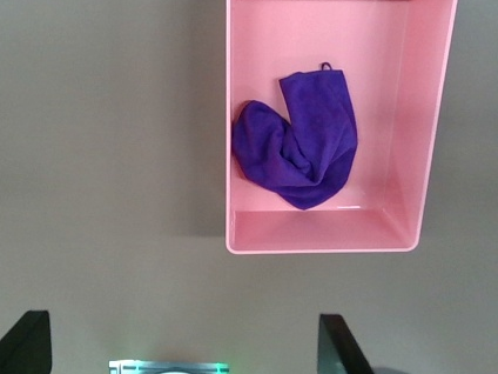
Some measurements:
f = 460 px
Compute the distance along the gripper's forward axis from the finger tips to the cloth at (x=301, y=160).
Looks like 0.422 metres.
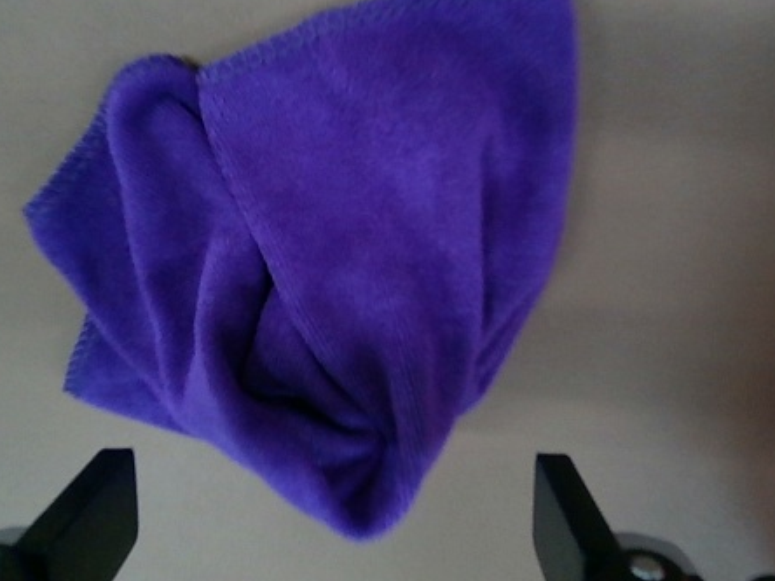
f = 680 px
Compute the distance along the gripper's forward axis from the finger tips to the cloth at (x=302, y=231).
Looks like 0.028 metres.
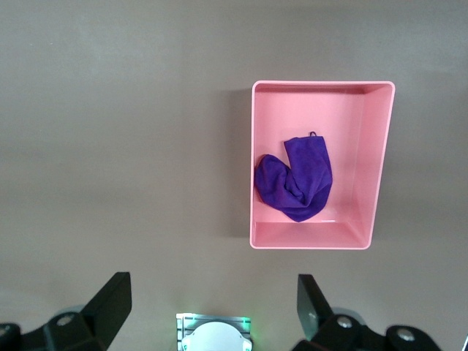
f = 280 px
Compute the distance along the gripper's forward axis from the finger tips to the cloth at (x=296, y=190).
Looks like 0.424 metres.
